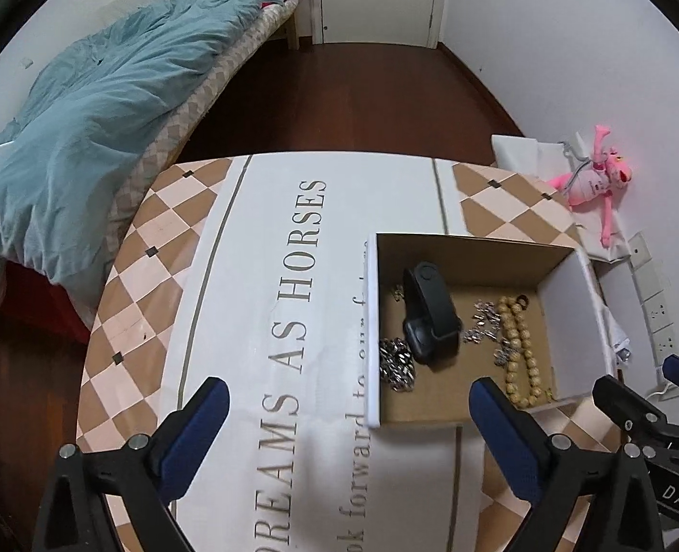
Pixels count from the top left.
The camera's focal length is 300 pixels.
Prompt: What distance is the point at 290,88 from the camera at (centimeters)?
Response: Around 127.5 centimeters

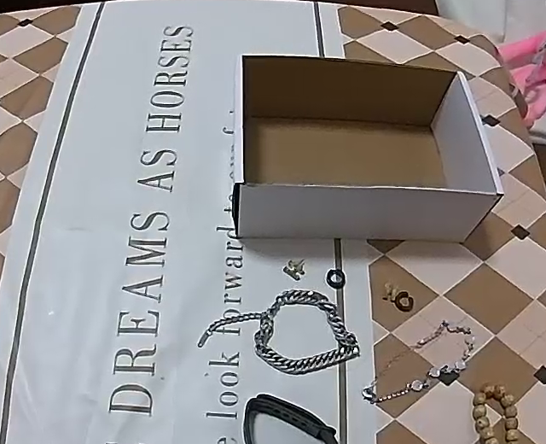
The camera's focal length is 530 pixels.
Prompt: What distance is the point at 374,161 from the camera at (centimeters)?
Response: Around 42.2 centimeters

